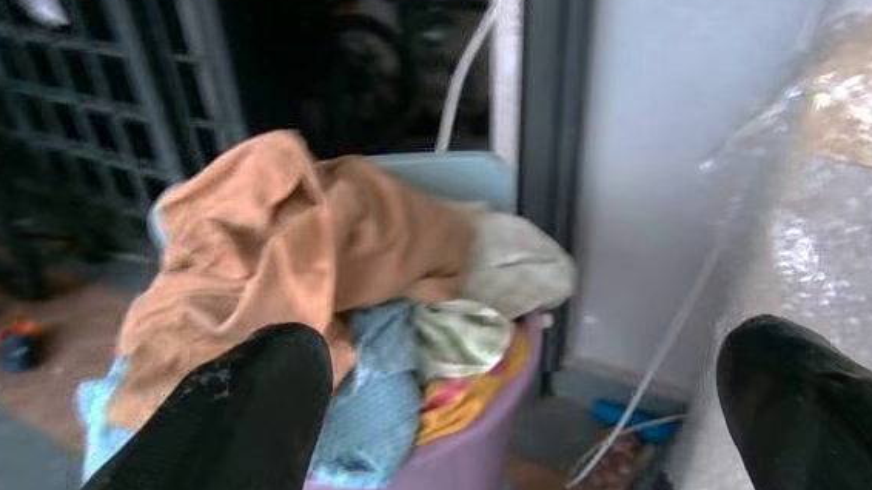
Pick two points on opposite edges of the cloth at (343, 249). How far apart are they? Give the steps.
Physical size: about 23.9 cm
Edge pixels: (144, 293), (469, 222)
Size in pixels = sqrt((469 - 144)^2 + (293 - 222)^2) = 333 px
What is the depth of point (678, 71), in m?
0.821
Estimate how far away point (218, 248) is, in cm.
39.7
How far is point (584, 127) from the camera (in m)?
0.911
